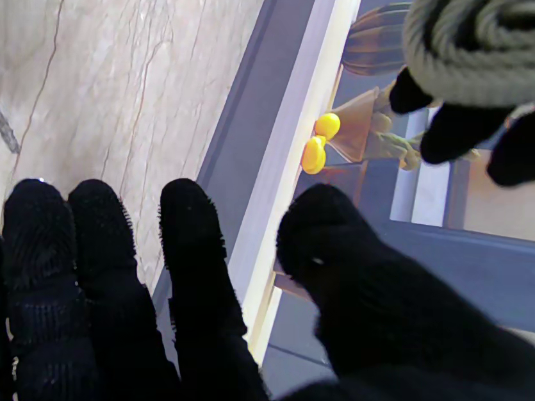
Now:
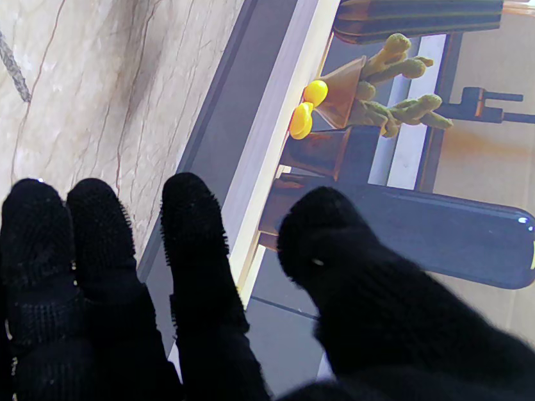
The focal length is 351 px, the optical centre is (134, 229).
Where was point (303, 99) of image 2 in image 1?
[315, 133]
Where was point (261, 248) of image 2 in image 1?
[276, 290]
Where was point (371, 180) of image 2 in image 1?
[393, 216]
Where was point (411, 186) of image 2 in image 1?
[438, 223]
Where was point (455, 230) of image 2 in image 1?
[493, 271]
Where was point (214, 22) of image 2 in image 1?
[219, 60]
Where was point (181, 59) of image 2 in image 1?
[185, 98]
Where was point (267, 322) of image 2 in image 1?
[287, 374]
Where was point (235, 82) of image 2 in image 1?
[243, 117]
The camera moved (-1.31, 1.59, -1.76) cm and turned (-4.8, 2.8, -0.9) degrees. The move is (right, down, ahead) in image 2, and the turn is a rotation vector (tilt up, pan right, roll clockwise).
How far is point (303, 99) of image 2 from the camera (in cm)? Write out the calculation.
Match in image 1: (315, 133)
Lens distortion: small
With the camera's turn undone = (315, 133) rotated by (4.8, -2.8, 0.9) degrees = (300, 106)
Shift in y = 106 − 99 = 7 px, too small to triangulate
Depth by eye ≈ 47.4 cm
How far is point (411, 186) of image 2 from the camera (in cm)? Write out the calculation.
Match in image 1: (438, 223)
Lens distortion: small
With the camera's turn undone = (438, 223) rotated by (4.8, -2.8, 0.9) degrees = (411, 199)
Shift in y = 199 − 186 = 13 px
Pixels from centre = 199 − 229 = -30 px
Depth = (focal length × move down − pixels from centre × move ahead) / shift = (351 × 1.59 − (-30) × (-1.76)) / 13 = (558.09 − 52.8) / 13 = 505.29 / 13 = 38.9 cm
